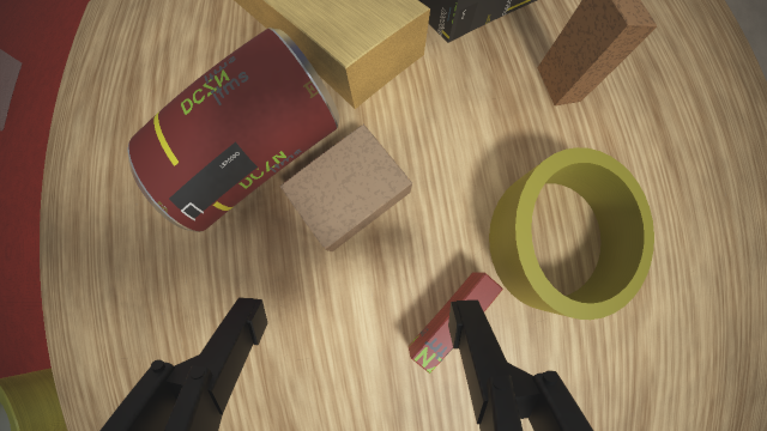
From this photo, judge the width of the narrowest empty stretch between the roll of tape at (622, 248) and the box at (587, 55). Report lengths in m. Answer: 0.050m
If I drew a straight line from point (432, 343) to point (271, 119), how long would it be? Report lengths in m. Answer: 0.139m
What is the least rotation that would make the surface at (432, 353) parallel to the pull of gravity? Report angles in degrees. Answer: 90°
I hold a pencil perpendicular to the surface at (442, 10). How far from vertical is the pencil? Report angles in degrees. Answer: 90°
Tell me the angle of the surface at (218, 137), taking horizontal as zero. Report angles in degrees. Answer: 32°
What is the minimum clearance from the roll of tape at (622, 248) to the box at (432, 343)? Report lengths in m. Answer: 0.009m
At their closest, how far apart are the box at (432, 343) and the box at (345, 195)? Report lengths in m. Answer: 0.062m
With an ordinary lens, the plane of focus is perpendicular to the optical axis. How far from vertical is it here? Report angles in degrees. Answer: 81°
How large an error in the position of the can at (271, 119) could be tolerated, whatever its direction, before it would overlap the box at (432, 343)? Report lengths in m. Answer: 0.114m
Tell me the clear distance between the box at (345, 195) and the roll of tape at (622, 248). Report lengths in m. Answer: 0.054m
